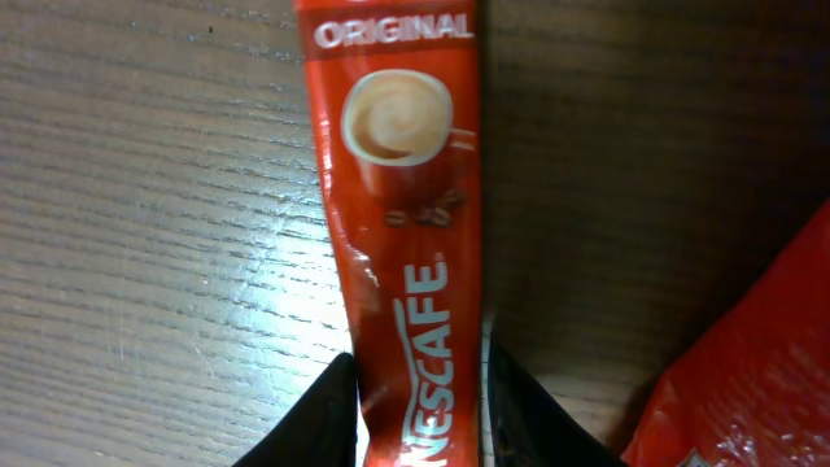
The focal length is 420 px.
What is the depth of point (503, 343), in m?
0.095
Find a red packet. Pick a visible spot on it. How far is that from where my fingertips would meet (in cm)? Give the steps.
Where the fingertips would meet: at (410, 386), depth ≈ 9.5 cm
Red packet: at (391, 49), depth ≈ 6.7 cm
Ahead = object depth − fingertip depth = 6.7 − 9.5 = -2.8 cm
Right of the fingertips ≈ -0.3 cm
Down from the fingertips ≈ -6.4 cm
Distance = √(ahead² + right² + down²) = √((-2.8)² + (-0.3)² + (-6.4)²) = 7.0 cm
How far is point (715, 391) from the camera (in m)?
0.078
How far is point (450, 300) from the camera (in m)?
0.080
